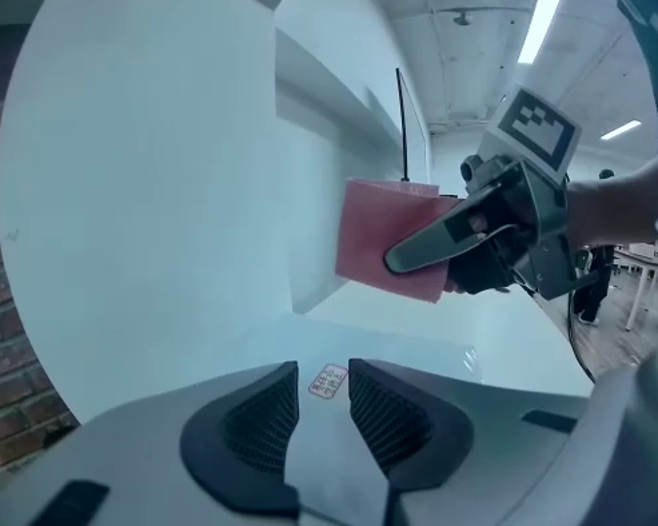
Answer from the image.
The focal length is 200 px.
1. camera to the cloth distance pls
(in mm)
158
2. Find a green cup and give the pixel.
Can't see any green cup.
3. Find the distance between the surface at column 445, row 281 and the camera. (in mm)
152
